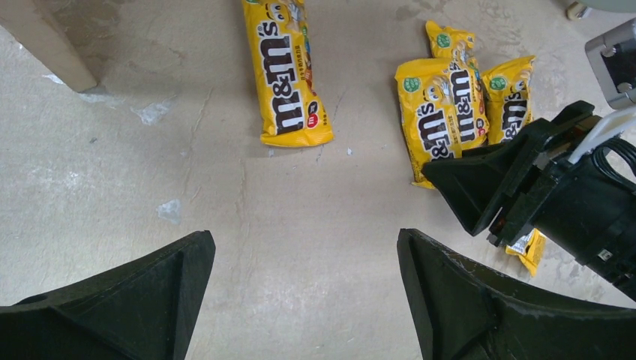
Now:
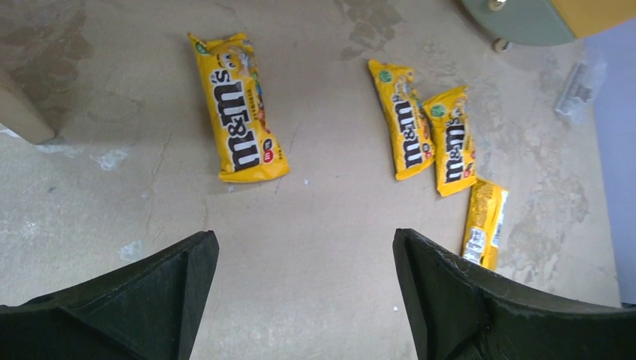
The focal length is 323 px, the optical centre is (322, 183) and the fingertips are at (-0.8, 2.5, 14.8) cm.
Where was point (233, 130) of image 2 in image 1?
[278, 89]
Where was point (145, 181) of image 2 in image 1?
[185, 138]
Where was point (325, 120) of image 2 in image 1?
[374, 85]
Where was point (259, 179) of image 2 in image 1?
[301, 145]
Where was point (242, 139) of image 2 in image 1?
[287, 100]
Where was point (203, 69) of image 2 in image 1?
[250, 20]
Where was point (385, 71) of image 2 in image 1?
[443, 35]
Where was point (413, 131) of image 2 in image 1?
[468, 104]
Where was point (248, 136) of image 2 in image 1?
[293, 98]
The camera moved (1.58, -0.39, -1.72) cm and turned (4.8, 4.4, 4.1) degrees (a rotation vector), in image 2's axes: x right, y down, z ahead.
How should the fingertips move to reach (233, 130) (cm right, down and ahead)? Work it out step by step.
Same point in image 1: (278, 89)
Lens distortion: small
With the camera's turn undone = (278, 89) rotated by (-4.8, -4.4, -4.1) degrees = (248, 121)
Disparity in x = 248 − 233 = 15 px
Pixels from centre = 248 − 322 = -74 px
Depth = (focal length × move right − pixels from centre × move ahead) ÷ disparity = (323 × 1.58 − (-74) × (-1.72)) ÷ 15 = (510.34 − 127.28) ÷ 15 = 383.06 ÷ 15 = 25.5 cm
Right of the camera = (x − centre x) × depth ÷ focal length = (233 − 322) × 25.5 ÷ 323 = -7.0 cm
Down from the camera = (y − centre y) × depth ÷ focal length = (130 − 183) × 25.5 ÷ 323 = -4.2 cm
From the fingertips = (right, down, depth) − fingertips = (-7.0, -4.2, 25.5) − (-0.8, 2.5, 14.8) = (-6.2, -6.7, 10.7) cm
Between the fingers? no
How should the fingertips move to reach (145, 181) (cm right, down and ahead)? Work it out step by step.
Same point in image 1: (185, 138)
Lens distortion: small
With the camera's turn undone = (185, 138) rotated by (-4.8, -4.4, -4.1) degrees = (154, 175)
Disparity in x = 154 − 145 = 9 px, too small to triangulate
Depth ≈ 24.0 cm
Right of the camera ≈ -13.3 cm
Down from the camera ≈ -0.2 cm
From the fingertips = (right, down, depth) − fingertips = (-13.3, -0.2, 24.0) − (-0.8, 2.5, 14.8) = (-12.5, -2.7, 9.2) cm
Between the fingers? no
